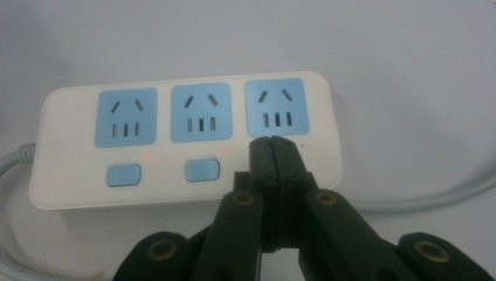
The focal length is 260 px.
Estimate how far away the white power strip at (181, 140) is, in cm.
14.3
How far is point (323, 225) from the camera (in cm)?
6.2
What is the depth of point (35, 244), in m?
0.153
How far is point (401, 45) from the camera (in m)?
0.186
